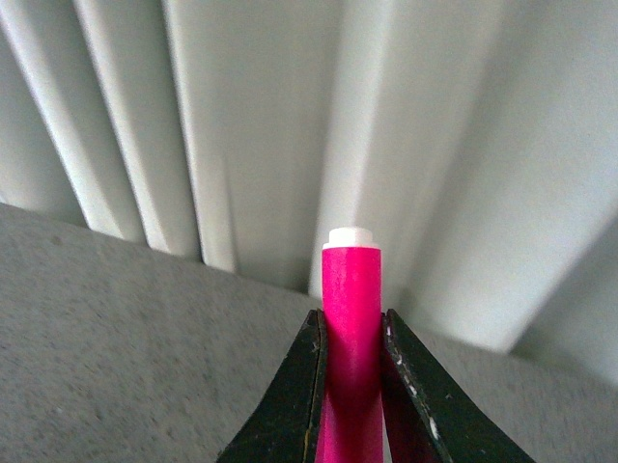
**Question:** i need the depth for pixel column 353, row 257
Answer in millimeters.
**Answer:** 92 millimeters

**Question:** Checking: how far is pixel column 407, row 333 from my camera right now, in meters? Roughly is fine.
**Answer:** 0.08 meters

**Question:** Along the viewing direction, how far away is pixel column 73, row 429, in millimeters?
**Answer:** 256 millimeters

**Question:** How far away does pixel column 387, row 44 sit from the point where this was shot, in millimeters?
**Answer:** 197 millimeters

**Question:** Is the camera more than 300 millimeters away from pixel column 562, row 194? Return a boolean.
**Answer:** false

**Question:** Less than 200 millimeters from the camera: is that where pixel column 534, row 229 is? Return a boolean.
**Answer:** false

